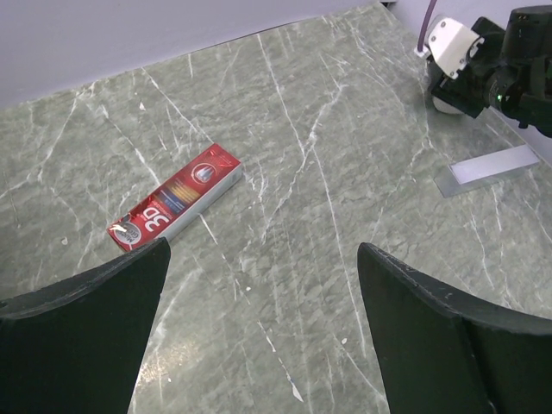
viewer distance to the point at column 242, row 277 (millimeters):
460
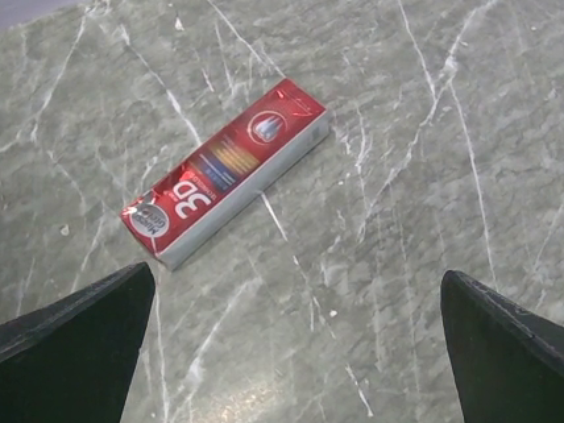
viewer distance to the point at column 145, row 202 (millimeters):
447
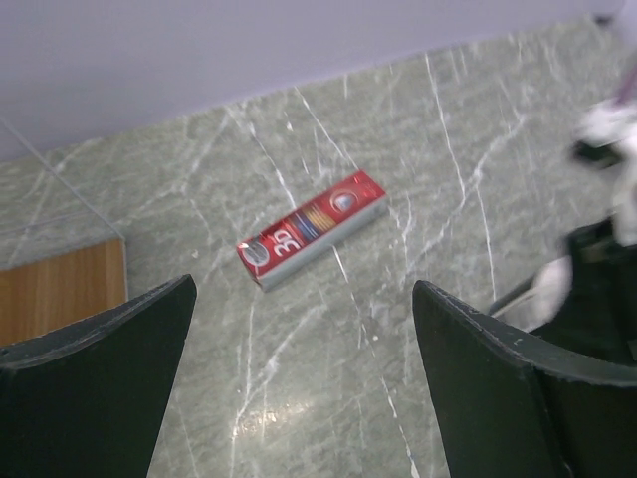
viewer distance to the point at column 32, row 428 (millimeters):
66
